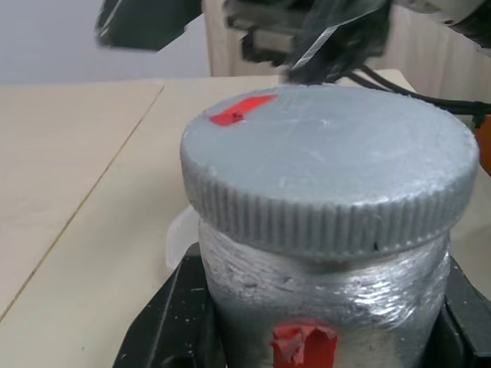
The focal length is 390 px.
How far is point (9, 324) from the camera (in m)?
0.226
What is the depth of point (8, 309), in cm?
23.5
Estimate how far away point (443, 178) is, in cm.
5.3
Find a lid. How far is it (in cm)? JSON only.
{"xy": [330, 172], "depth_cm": 5.5}
